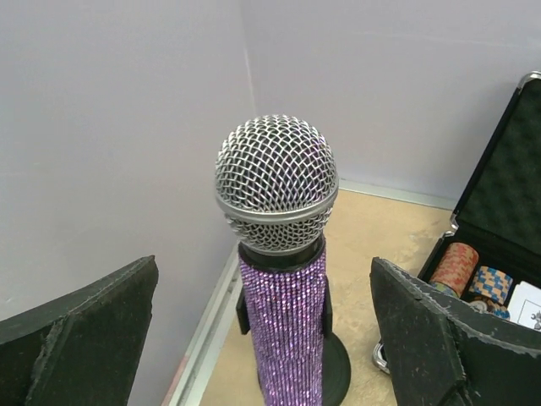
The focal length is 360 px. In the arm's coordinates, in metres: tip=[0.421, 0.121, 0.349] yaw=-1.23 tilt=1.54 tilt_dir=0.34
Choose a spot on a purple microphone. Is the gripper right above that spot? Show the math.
Purple microphone: at (275, 169)
Going straight down, the gripper lands at: (266, 278)
Offset right in the image ~ 0.009 m
Offset up in the image ~ 0.018 m
Image right, in the arm's axes = (cos(yaw), sin(yaw)) = (cos(-1.23), sin(-1.23)) = (0.334, -0.942)
Image up, in the arm's axes = (-sin(yaw), cos(yaw)) = (0.942, 0.334)
Move = offset right * image right + offset up * image up = 0.009 * (0.334, -0.942) + 0.018 * (0.942, 0.334) = (0.020, -0.002) m
Goal = tip + move = (0.421, 0.121) + (0.020, -0.002) = (0.441, 0.119) m
Length of the move = sqrt(0.020**2 + (-0.002)**2) = 0.02010 m
Lined up (within 0.02 m)? 0.02010 >= 0.02, so no
